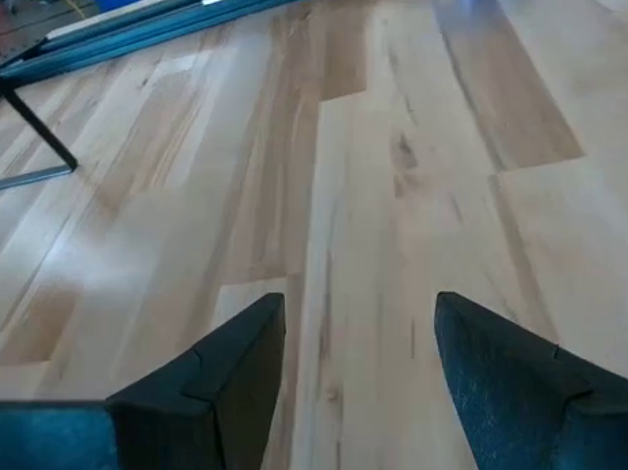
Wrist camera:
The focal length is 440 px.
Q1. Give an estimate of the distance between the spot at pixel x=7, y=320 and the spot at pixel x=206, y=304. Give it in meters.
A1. A straight line from the spot at pixel x=7, y=320 to the spot at pixel x=206, y=304 would be 0.129 meters long.

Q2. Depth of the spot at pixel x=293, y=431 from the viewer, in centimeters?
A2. The spot at pixel x=293, y=431 has a depth from the camera of 15.7 centimeters.

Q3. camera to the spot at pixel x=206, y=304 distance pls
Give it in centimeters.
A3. The range from the camera to the spot at pixel x=206, y=304 is 21.1 centimeters.

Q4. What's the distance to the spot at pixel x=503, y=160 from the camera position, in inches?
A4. The camera sees the spot at pixel x=503, y=160 at a depth of 8.3 inches.

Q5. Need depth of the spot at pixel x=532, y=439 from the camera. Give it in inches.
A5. Relative to the camera, the spot at pixel x=532, y=439 sits at a depth of 2.6 inches.

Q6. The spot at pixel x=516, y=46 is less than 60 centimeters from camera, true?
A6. yes

